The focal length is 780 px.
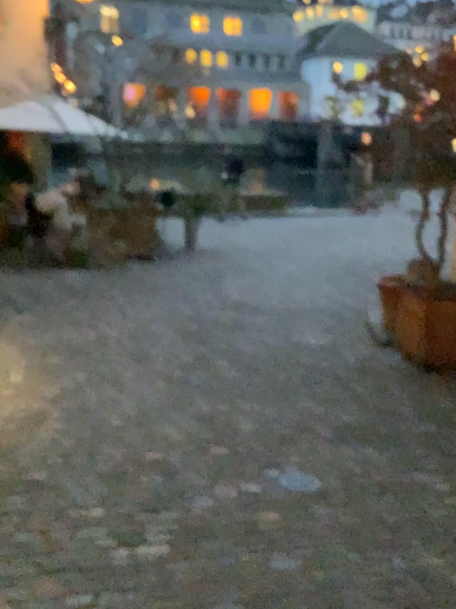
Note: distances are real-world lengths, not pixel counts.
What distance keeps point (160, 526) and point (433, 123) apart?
3073mm

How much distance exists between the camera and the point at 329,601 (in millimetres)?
2530

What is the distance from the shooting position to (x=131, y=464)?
3617mm

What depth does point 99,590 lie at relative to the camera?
8.35 ft

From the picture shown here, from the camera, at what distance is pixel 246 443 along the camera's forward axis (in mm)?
3964

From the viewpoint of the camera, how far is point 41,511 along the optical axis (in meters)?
3.09

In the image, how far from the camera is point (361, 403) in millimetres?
4730

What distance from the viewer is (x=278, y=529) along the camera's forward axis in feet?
9.93

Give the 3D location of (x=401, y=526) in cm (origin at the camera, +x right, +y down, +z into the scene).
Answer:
(68, 87, 310)

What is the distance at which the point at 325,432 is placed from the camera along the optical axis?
165 inches

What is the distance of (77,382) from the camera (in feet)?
15.7

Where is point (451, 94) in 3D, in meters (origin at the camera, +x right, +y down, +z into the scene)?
(1.43, -1.34, 4.84)

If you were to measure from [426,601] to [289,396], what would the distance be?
90.1 inches

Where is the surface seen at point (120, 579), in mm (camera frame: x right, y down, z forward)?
(-348, 897, 2616)
